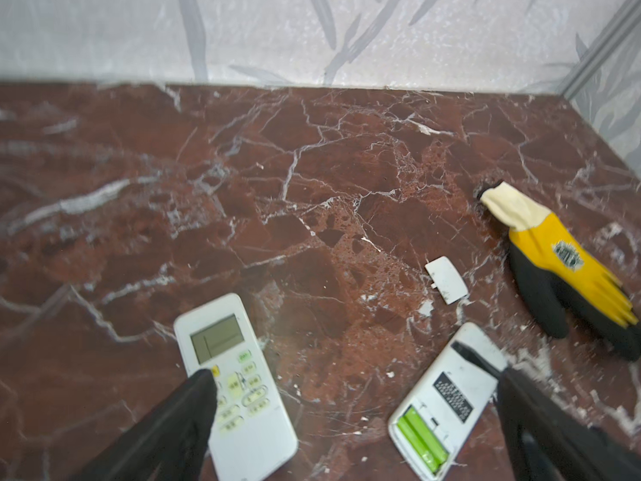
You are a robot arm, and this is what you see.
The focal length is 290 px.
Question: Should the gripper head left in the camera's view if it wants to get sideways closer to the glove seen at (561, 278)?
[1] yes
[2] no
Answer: [2]

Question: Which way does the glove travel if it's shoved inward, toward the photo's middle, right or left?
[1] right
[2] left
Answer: [2]

